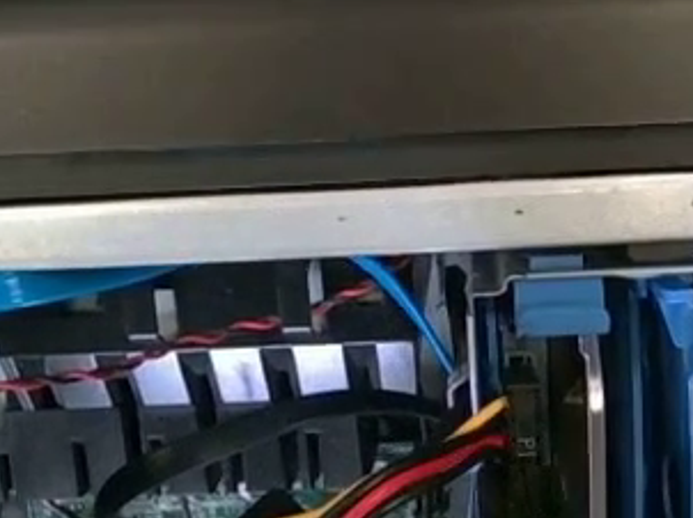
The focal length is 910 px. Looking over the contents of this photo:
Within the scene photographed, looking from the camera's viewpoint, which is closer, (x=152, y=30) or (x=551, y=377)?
(x=152, y=30)

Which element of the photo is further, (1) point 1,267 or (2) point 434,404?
(2) point 434,404

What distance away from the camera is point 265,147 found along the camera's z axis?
14.4 centimetres

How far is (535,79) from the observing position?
13.6 cm

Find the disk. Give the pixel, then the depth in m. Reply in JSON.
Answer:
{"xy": [595, 436], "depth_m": 0.168}

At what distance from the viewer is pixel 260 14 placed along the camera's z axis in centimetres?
14.1

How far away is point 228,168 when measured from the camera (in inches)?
5.76

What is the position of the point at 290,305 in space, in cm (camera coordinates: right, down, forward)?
(-1.3, 1.1, 21.3)

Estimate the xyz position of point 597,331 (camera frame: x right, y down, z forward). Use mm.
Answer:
(44, 13, 153)

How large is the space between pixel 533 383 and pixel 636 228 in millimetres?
37

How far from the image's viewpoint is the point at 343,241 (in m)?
0.15

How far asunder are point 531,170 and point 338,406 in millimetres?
108

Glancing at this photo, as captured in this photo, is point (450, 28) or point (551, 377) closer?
point (450, 28)

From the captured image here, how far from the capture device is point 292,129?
0.467ft

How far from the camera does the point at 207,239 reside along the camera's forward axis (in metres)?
0.15

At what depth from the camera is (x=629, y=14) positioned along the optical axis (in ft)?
0.44

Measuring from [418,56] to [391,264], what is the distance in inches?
3.09

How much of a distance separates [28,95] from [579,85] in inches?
3.38
